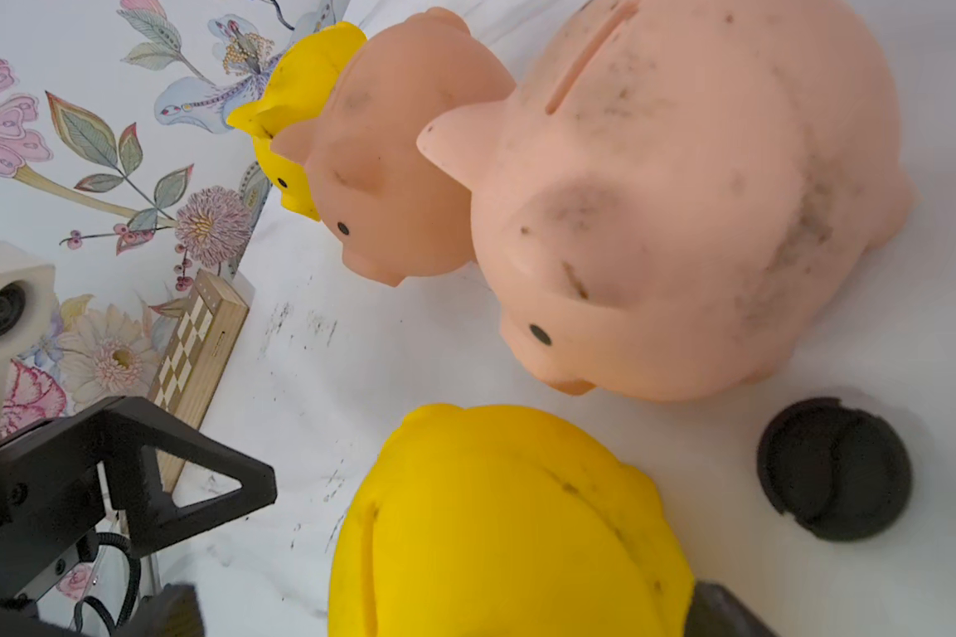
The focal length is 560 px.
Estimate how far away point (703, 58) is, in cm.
11.6
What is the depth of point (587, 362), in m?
0.14
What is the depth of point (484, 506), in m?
0.13
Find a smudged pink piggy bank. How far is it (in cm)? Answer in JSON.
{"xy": [686, 178], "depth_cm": 11.7}
